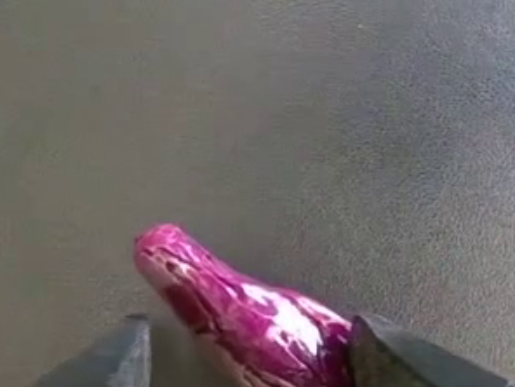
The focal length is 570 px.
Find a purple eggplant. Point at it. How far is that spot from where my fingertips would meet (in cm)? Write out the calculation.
Where the fingertips would meet: pixel (266, 347), depth ~ 10.9 cm
Purple eggplant: pixel (274, 333), depth ~ 10.4 cm
Ahead = object depth - fingertip depth = 10.4 - 10.9 = -0.5 cm
Right of the fingertips ~ 0.1 cm
Down from the fingertips ~ -0.3 cm
Total distance = sqrt(ahead**2 + right**2 + down**2) = sqrt((-0.5)**2 + 0.1**2 + (-0.3)**2) = 0.6 cm
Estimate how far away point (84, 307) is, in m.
0.116
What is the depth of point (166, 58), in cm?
12.8
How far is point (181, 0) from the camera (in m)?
0.131
